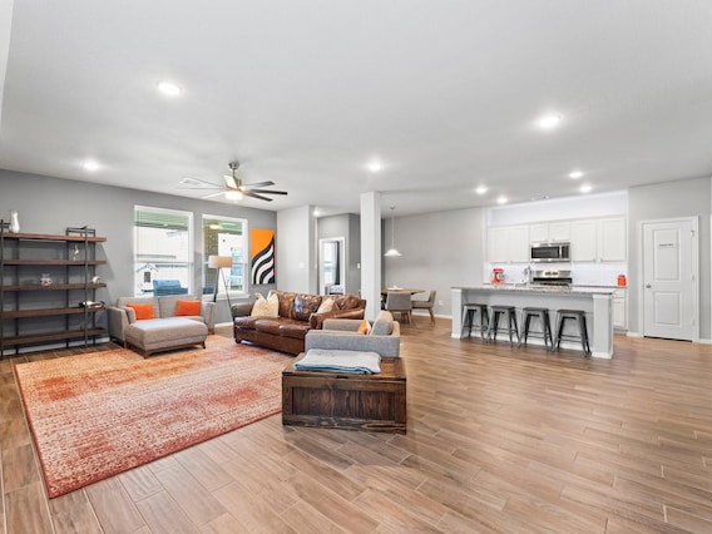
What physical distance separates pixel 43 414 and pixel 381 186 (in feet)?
17.8

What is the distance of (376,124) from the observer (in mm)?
3688

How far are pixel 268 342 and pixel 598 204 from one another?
23.3 feet

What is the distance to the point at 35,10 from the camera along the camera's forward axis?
191cm

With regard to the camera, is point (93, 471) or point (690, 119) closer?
point (93, 471)

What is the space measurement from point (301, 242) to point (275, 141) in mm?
4250

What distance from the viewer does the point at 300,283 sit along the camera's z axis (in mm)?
8276

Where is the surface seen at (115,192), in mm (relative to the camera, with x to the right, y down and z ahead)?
(-4286, -1327, 6044)

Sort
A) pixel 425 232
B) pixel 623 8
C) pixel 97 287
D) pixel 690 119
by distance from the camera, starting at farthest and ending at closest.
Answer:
1. pixel 425 232
2. pixel 97 287
3. pixel 690 119
4. pixel 623 8

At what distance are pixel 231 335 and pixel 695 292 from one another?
7.98m

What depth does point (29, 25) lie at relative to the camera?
79.8 inches

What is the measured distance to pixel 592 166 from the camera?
17.4ft

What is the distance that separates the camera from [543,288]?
228 inches

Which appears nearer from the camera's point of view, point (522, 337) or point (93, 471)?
point (93, 471)

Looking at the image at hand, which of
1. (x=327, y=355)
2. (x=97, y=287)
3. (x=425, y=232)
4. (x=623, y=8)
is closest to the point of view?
(x=623, y=8)

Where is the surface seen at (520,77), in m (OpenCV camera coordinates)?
(1.27, -1.48, 2.81)

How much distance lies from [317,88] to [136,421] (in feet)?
10.3

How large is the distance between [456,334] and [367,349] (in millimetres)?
3515

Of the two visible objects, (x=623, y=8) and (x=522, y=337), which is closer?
(x=623, y=8)

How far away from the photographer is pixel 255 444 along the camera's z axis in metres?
2.50

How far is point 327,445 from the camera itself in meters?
2.51

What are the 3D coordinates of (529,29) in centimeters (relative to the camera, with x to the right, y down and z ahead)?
(107, -147, 224)

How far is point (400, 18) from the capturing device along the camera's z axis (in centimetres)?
211
